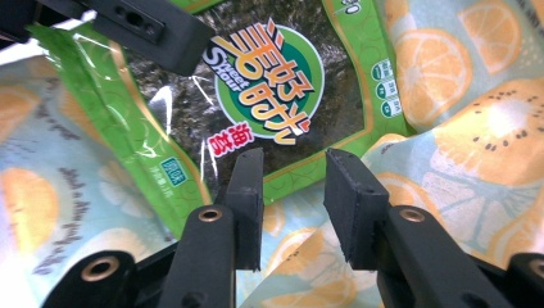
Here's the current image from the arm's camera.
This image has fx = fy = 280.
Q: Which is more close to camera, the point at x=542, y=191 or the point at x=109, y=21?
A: the point at x=542, y=191
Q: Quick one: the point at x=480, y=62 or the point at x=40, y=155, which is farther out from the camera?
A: the point at x=40, y=155
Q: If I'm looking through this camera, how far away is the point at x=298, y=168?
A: 14.6 cm
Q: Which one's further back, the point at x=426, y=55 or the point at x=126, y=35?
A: the point at x=426, y=55
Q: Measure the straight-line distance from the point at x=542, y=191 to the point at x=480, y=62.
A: 6.8 cm
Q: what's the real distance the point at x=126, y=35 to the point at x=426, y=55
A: 13.2 cm
